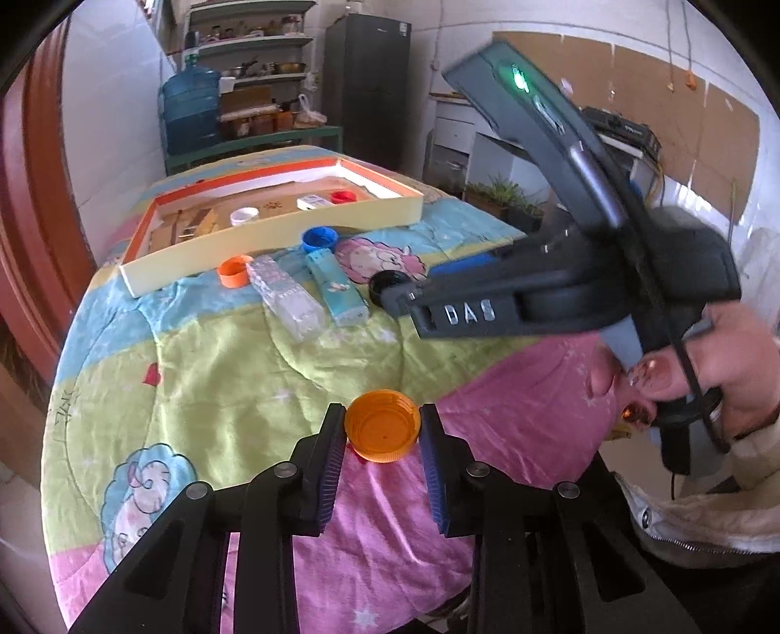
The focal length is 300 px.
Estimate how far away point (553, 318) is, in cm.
7.8
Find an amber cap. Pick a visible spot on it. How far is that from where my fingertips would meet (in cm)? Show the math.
Where the fingertips would meet: at (383, 412), depth ≈ 13.1 cm
Amber cap: at (383, 432), depth ≈ 11.2 cm
Ahead = object depth - fingertip depth = 11.2 - 13.1 = -1.9 cm
Right of the fingertips ≈ 0.0 cm
Down from the fingertips ≈ 0.3 cm
Total distance = √(ahead² + right² + down²) = √((-1.9)² + 0.0² + 0.3²) = 1.9 cm
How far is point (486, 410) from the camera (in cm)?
14.5
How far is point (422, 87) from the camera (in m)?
1.864
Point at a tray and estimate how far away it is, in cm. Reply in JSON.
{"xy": [273, 229], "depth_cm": 23.2}
